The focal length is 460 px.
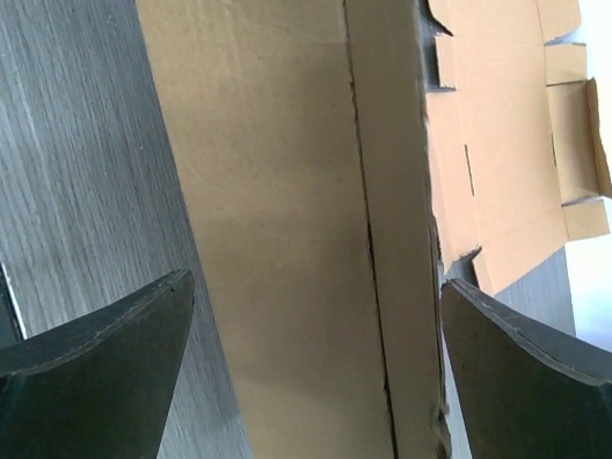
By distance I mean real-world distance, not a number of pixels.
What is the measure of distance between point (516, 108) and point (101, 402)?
621 millimetres

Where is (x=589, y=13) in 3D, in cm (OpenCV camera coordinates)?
(40.7, -31.1, 63.0)

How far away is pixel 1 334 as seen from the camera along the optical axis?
226 mm

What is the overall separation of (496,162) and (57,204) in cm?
48.2

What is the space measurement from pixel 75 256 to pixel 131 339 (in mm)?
168

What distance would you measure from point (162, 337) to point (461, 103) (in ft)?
1.53

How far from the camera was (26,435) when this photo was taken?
0.224 feet

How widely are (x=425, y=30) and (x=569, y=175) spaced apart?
0.37 m

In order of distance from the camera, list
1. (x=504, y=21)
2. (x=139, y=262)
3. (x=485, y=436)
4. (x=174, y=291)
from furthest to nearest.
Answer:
(x=504, y=21) > (x=139, y=262) > (x=174, y=291) > (x=485, y=436)

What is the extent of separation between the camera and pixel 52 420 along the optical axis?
75 millimetres

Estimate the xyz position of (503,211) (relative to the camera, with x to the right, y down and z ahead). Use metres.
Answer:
(0.247, -0.023, 0.556)

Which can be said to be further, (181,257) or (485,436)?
(181,257)

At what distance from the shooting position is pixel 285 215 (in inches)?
5.31

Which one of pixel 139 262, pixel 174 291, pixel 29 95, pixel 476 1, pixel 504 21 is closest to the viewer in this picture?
pixel 174 291

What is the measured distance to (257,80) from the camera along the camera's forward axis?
0.12 m

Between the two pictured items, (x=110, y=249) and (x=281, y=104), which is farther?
(x=110, y=249)

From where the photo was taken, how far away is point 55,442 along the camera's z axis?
0.248ft

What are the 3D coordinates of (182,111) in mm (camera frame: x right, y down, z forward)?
(-37, -35, 137)

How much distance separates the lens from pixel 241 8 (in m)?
0.12

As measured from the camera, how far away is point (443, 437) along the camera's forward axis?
0.13 meters

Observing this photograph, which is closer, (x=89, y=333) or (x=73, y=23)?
(x=89, y=333)

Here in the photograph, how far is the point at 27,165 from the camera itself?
0.23 metres

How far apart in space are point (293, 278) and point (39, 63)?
197 millimetres
